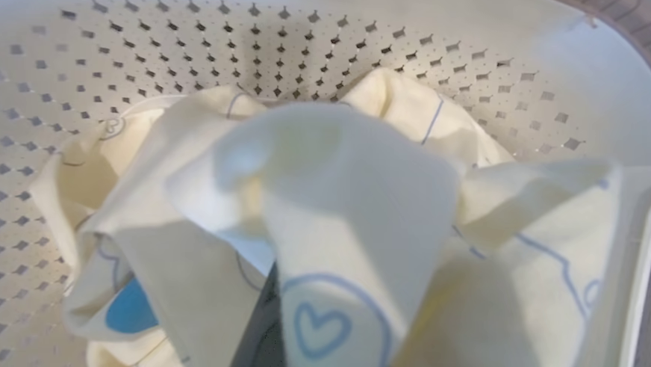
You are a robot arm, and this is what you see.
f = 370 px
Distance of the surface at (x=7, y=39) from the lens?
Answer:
13.7 cm
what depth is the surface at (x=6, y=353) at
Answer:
16.1 cm
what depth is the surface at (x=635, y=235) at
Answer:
13.2 cm
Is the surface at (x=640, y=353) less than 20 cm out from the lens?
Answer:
Yes
